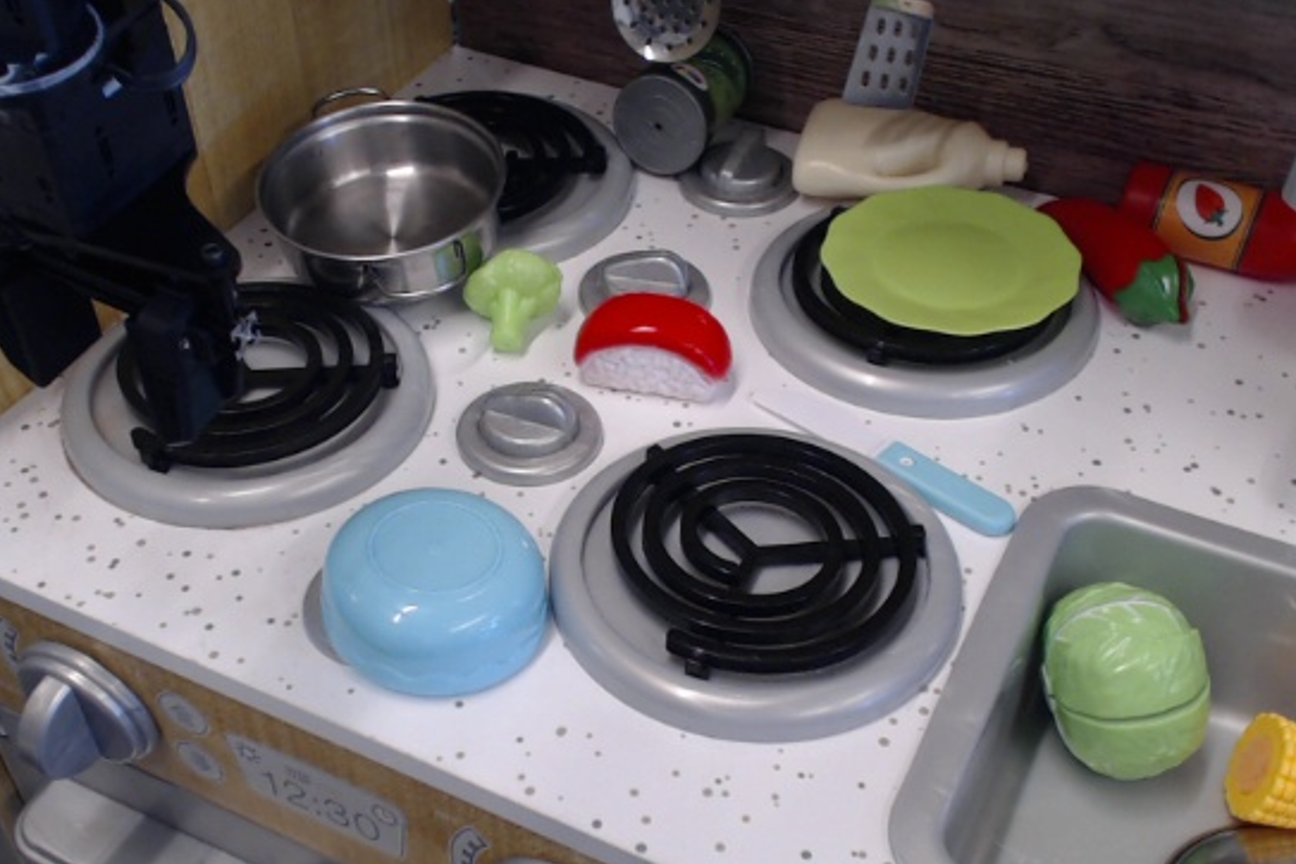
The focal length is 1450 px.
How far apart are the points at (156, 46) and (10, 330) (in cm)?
9.6
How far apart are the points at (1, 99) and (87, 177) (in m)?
0.031
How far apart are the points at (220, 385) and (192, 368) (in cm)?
3.1
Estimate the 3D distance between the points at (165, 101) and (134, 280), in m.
0.046
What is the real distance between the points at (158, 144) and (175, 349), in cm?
5.2
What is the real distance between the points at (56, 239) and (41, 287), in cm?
5.2
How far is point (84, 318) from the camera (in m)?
0.422
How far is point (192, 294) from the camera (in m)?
0.360
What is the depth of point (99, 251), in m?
0.353
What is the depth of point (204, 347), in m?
0.371
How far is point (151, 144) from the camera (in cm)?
36.1
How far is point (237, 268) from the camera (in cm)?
34.9
